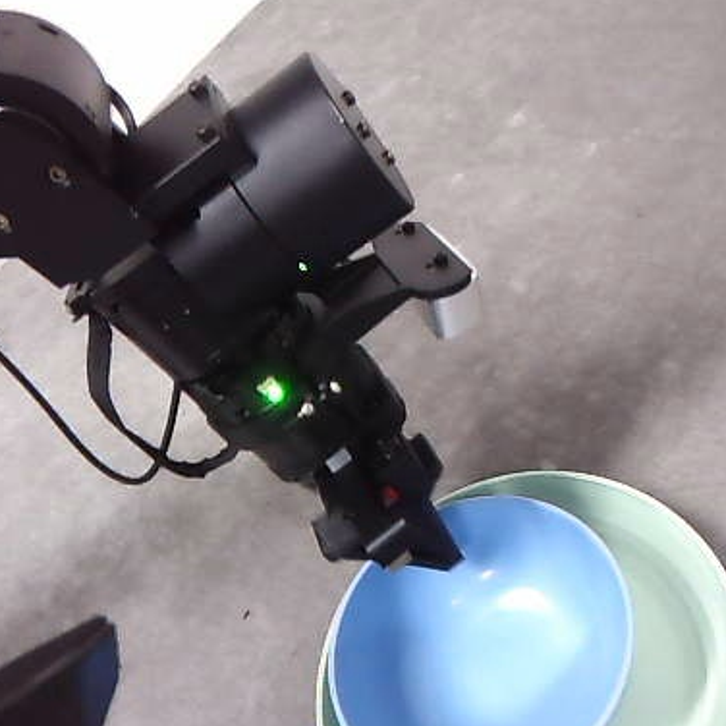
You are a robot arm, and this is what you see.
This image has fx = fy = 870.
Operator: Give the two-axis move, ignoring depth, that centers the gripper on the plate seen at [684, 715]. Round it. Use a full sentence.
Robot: Along its own axes, the gripper should go toward the plate seen at [684, 715] by 4 inches to the right and 7 inches down.
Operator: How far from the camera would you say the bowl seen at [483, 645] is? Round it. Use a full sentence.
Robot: From the viewpoint of this photo, the bowl seen at [483, 645] is 16 inches away.
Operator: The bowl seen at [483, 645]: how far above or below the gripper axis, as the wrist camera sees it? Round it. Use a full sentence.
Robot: In the end effector frame, the vertical misalignment between the approach axis and the bowl seen at [483, 645] is 7 inches down.
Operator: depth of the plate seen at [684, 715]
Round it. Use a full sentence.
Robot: The distance between the lens and the plate seen at [684, 715] is 15 inches.
